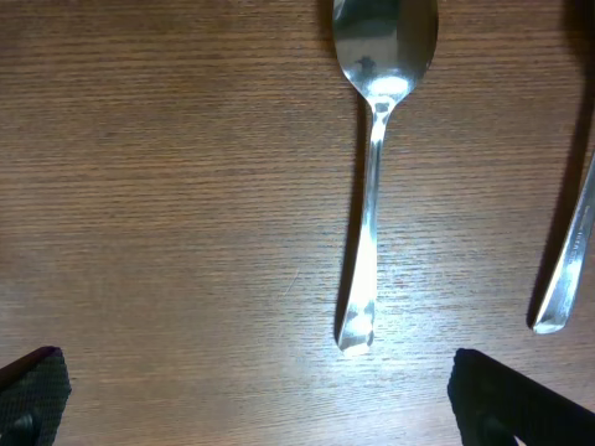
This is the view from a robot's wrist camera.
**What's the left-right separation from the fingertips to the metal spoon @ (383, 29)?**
1.9in to the right

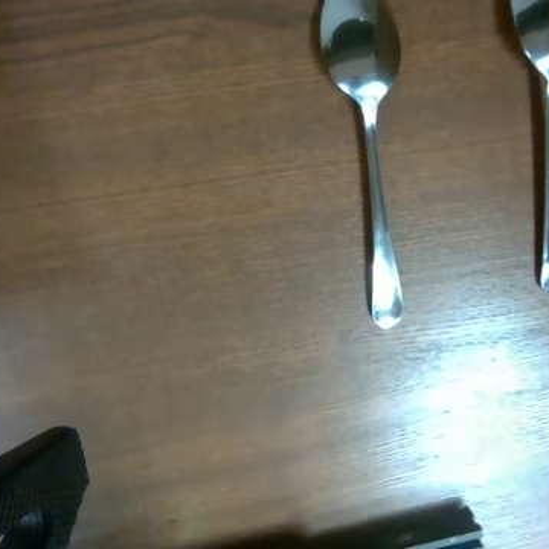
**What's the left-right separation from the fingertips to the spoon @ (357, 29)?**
0.8in to the right

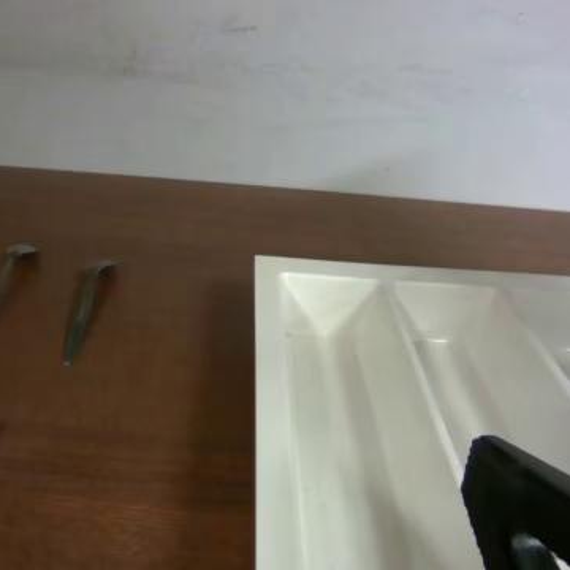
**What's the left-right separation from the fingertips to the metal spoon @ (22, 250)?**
7.2in to the left

